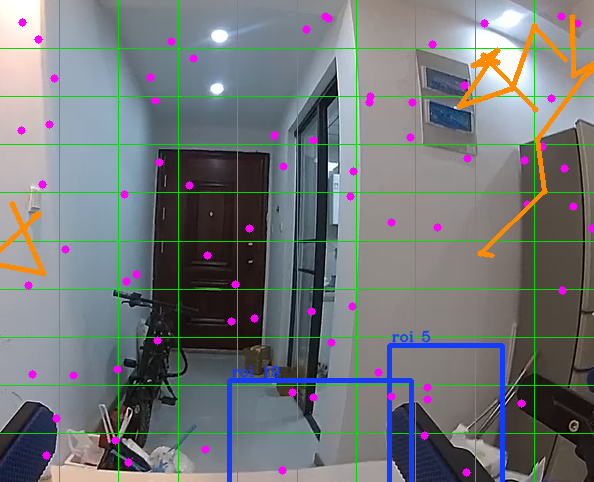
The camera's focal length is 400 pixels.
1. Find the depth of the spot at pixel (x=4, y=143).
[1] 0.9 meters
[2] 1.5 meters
[1]
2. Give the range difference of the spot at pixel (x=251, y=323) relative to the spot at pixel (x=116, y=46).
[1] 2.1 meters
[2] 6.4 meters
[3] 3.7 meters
[1]
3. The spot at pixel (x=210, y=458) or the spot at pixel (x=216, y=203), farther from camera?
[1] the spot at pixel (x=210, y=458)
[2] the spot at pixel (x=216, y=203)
[2]
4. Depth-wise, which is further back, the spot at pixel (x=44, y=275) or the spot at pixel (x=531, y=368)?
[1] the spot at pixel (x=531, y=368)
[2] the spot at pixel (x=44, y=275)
[1]
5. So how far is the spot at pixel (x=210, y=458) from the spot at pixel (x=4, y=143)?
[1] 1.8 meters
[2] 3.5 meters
[1]
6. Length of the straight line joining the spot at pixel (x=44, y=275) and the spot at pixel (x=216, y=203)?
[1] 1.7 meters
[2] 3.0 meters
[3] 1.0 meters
[2]
